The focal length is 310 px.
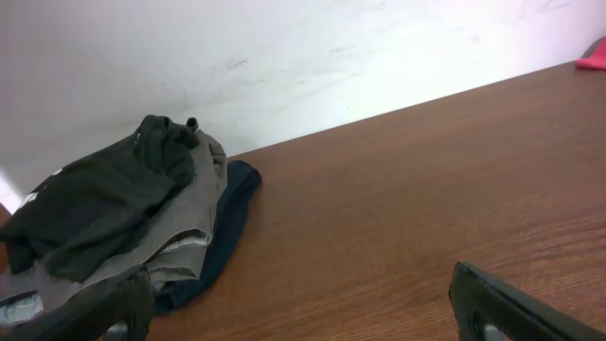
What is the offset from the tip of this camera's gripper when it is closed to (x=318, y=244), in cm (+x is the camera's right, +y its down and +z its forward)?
(1.8, 5.0, 25.3)

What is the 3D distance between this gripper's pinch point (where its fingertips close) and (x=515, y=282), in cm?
24.4

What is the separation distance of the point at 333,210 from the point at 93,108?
483mm

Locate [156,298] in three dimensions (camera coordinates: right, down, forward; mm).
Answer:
(-148, 128, 307)

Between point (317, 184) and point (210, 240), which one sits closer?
point (210, 240)

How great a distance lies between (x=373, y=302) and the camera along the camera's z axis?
27.0 centimetres

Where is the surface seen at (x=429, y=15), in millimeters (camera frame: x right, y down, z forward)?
(226, -280, 549)

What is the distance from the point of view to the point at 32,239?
30.3cm

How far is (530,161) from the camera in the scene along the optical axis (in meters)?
0.379

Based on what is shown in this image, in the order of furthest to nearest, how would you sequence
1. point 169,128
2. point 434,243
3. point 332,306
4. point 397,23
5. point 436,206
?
point 397,23 → point 169,128 → point 436,206 → point 434,243 → point 332,306

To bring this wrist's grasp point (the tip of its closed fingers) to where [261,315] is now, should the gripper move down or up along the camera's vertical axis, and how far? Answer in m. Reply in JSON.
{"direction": "down", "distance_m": 0.101}

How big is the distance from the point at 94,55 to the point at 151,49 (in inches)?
3.76

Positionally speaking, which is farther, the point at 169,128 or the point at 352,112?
the point at 352,112

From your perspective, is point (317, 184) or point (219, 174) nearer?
point (219, 174)

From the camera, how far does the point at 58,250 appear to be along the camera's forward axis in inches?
11.08

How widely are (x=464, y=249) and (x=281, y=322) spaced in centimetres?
18.5

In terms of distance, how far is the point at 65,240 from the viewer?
29.5 cm

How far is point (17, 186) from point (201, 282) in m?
0.555

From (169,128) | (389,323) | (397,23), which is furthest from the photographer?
(397,23)

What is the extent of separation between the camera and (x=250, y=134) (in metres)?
0.616

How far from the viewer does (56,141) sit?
57.7cm

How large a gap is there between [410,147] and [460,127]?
0.096 meters

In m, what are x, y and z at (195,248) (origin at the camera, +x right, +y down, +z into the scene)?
(-0.114, 0.081, 0.322)

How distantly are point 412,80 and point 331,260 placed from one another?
429mm

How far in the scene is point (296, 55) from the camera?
55.5 cm

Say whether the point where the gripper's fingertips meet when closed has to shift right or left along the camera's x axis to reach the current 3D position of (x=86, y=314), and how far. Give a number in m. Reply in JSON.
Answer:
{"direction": "left", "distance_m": 0.047}

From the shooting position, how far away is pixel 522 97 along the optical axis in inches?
21.08
